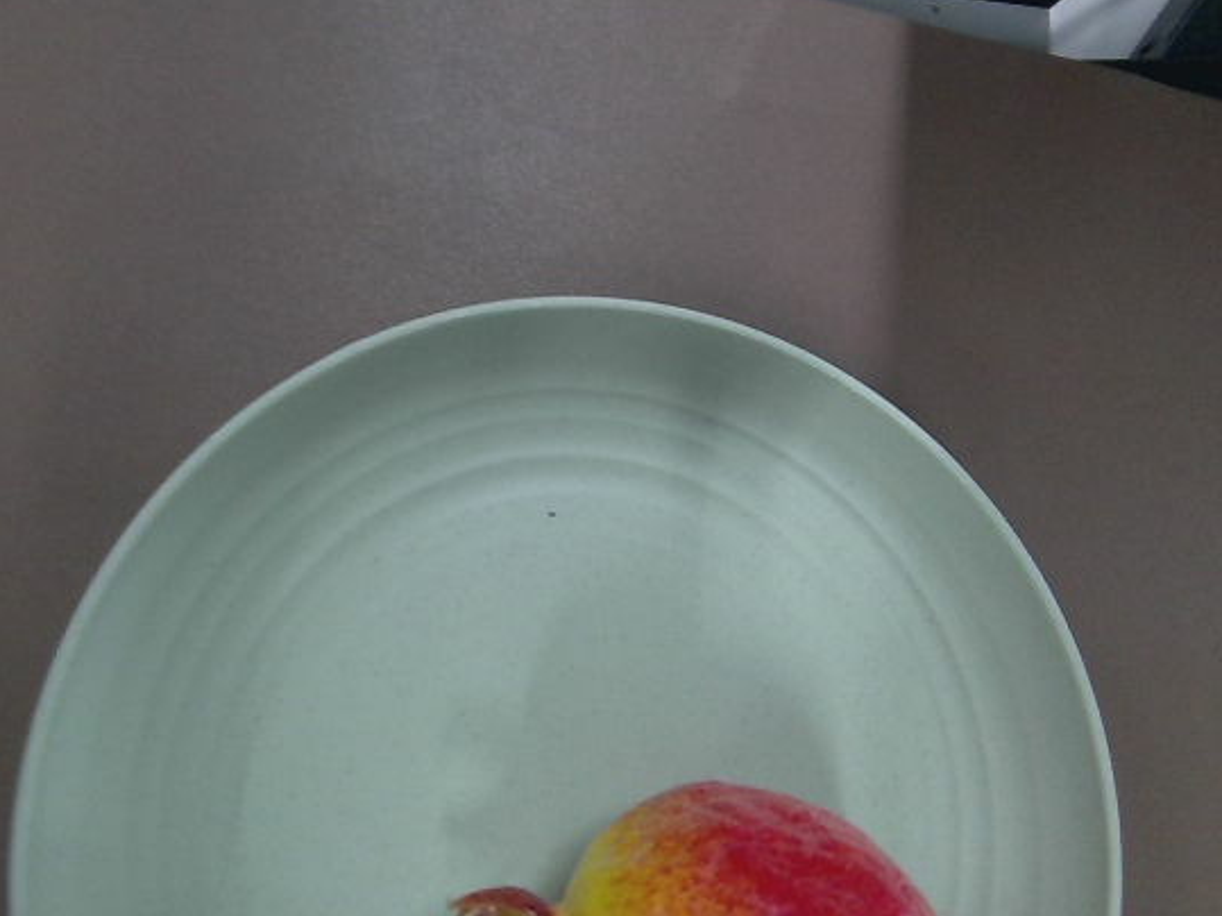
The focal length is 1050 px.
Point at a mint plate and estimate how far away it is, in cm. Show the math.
Location: (454, 649)
Edges: (62, 643), (1075, 643)
Apparent span = 1075 - 62 = 1013 px
Real span ≈ 21.6 cm
Distance = focal length · real span / apparent span = 1050 · 21.6 / 1013 = 22.4 cm
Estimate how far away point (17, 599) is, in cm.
22.9
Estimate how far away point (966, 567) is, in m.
0.242
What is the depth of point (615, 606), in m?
0.246
